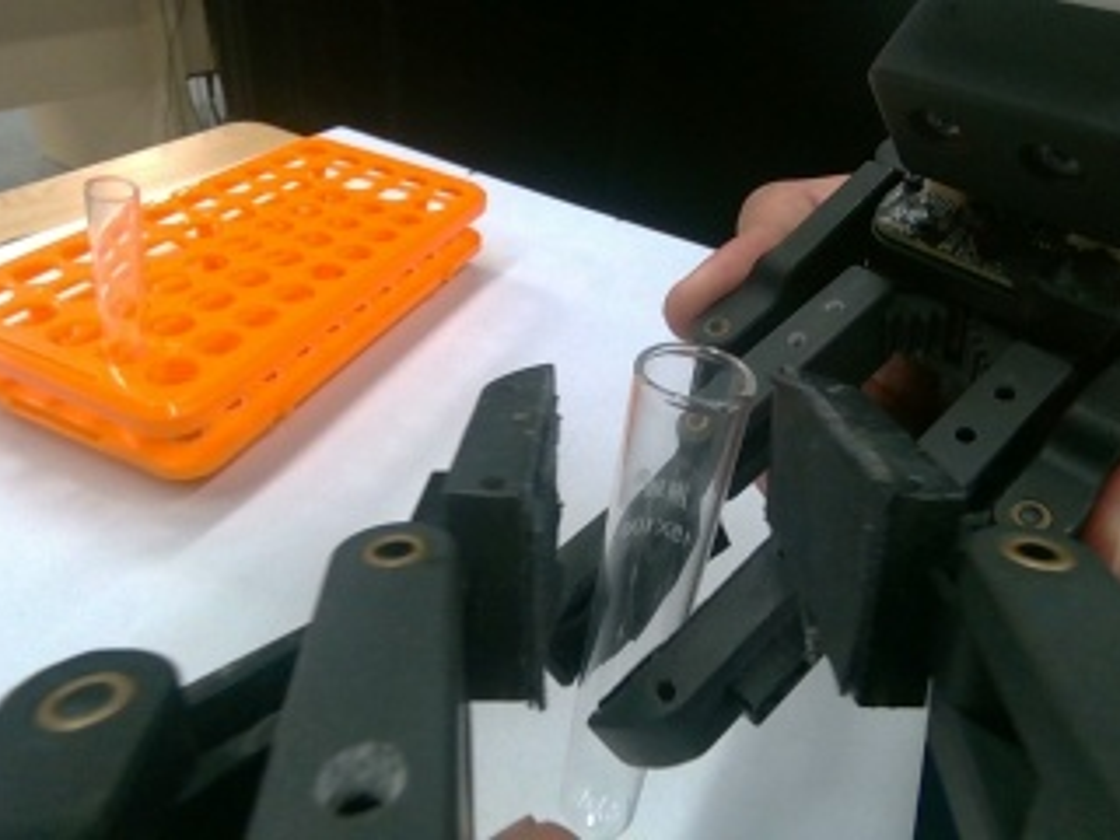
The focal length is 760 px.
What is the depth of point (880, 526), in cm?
7.1
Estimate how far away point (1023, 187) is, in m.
0.112
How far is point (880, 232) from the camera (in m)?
0.137
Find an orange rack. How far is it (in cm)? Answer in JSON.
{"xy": [316, 236], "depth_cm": 36.7}
